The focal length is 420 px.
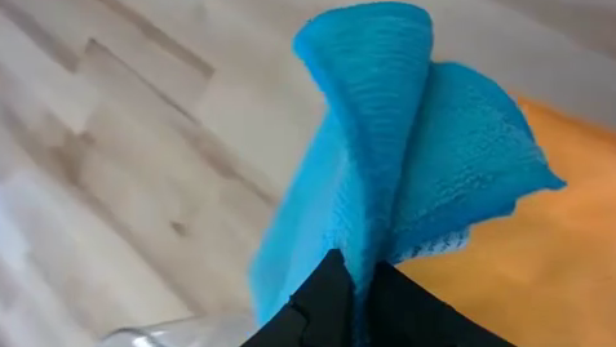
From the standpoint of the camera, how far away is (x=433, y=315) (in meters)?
0.069

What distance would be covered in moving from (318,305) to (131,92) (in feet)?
1.193

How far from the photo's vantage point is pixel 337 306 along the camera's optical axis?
0.238 feet

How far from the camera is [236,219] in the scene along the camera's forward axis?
0.325 metres

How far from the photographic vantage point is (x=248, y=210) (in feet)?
1.055

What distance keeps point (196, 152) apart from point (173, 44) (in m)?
0.098

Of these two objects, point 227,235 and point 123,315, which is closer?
point 227,235

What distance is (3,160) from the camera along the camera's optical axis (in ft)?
1.524

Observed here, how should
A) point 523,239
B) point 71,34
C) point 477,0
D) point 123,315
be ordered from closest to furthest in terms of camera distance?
point 523,239 → point 477,0 → point 123,315 → point 71,34

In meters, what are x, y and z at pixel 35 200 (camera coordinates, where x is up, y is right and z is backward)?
(-0.029, -0.284, -0.437)

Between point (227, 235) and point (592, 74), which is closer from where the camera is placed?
point (592, 74)

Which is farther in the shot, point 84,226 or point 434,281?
point 84,226

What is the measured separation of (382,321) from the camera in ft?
0.241

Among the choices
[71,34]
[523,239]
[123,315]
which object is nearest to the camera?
[523,239]

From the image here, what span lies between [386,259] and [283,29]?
0.259m

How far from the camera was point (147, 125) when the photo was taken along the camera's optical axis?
1.222 feet

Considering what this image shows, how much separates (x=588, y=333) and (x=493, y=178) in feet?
0.514

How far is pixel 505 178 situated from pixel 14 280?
20.26 inches

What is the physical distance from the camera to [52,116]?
43.1 centimetres

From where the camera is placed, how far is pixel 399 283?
84 millimetres

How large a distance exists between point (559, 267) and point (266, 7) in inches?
10.43

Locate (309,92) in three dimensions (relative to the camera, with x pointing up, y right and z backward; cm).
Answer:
(5.8, 0.1, -30.5)

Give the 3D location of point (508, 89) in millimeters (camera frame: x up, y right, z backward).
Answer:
(50, 119, -248)
